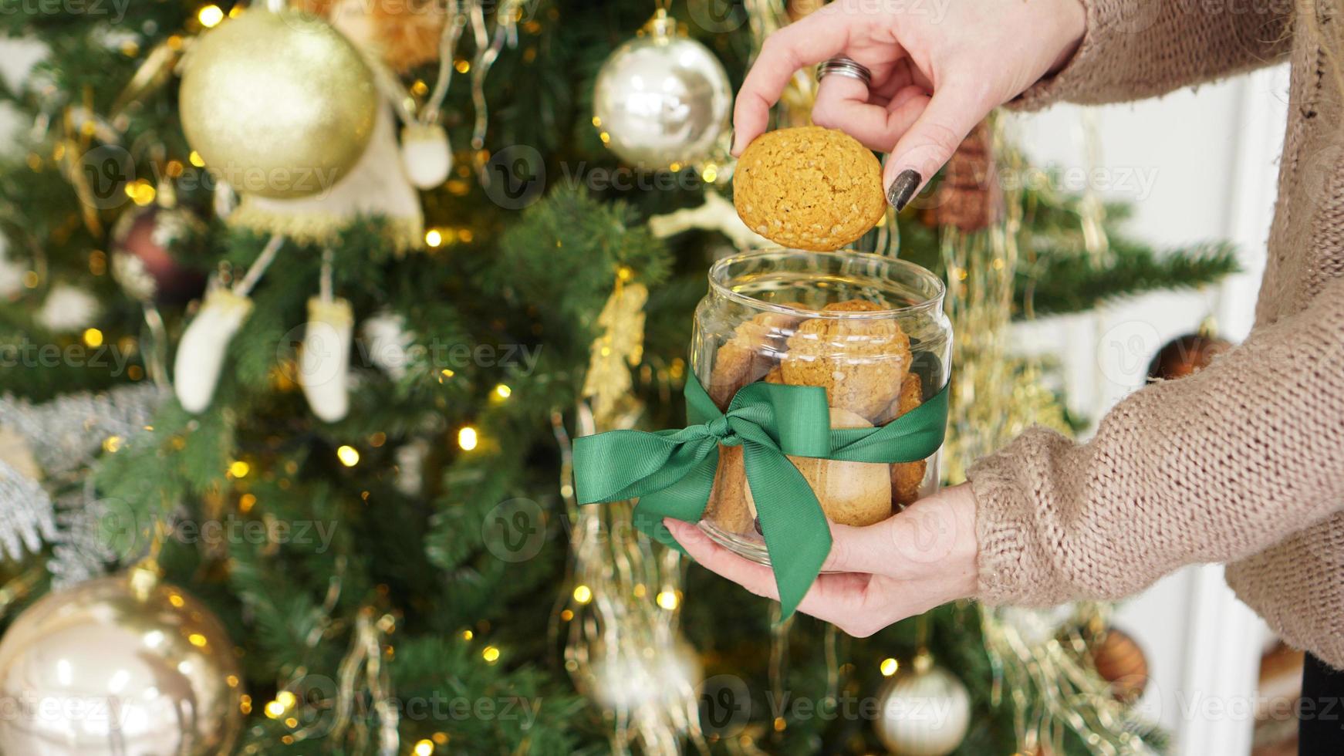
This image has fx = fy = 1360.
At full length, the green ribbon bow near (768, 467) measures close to 156 mm.
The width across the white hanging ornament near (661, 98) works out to 77 mm.
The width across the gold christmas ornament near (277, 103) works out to 101 mm.
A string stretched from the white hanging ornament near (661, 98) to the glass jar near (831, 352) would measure 224 mm.
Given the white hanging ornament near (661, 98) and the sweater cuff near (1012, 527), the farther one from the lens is the white hanging ornament.
